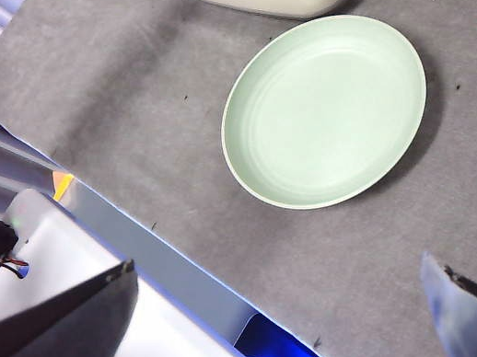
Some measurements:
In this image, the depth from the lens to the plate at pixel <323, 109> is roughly 401 millimeters.
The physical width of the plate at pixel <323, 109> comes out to 195 millimeters.
